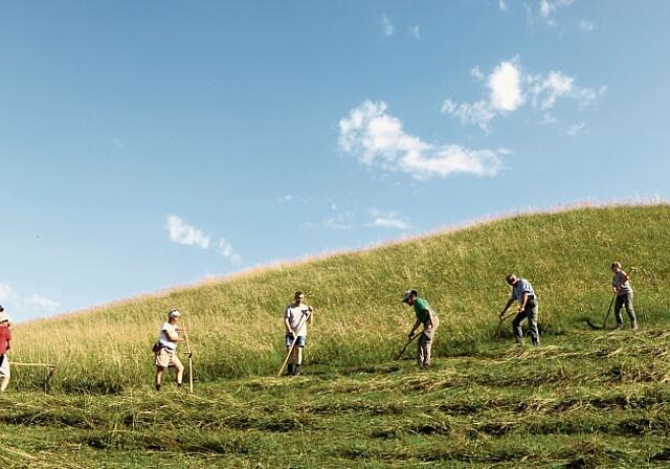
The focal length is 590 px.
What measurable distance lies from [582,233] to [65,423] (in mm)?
24435

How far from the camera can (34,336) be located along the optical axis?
21.7 meters

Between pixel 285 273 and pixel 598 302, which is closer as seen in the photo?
pixel 598 302

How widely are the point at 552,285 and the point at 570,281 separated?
0.96 metres

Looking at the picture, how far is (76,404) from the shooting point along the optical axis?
10.5m

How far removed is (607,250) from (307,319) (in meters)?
16.0

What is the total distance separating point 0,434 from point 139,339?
29.1 feet

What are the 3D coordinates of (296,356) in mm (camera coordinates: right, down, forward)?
(-913, 2915, 14164)

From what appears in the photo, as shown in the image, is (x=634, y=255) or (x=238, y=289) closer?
(x=634, y=255)

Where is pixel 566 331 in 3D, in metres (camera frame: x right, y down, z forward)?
(6.39, 2.67, 16.33)

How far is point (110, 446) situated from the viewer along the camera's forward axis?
764 centimetres

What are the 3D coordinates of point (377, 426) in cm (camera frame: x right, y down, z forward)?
(56, 256, 789)

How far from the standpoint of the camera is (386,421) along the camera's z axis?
813 cm

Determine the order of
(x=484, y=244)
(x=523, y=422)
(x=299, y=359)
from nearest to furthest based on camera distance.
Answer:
(x=523, y=422) < (x=299, y=359) < (x=484, y=244)

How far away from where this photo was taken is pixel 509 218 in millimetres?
33562

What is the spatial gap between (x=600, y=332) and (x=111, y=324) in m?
19.7

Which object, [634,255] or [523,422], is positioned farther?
[634,255]

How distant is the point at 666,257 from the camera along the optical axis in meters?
23.3

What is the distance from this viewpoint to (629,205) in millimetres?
31578

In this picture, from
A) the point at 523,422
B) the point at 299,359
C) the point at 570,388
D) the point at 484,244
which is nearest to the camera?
the point at 523,422

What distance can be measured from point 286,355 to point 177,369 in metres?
3.42

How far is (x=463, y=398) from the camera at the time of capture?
9062 millimetres

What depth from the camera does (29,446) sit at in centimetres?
763
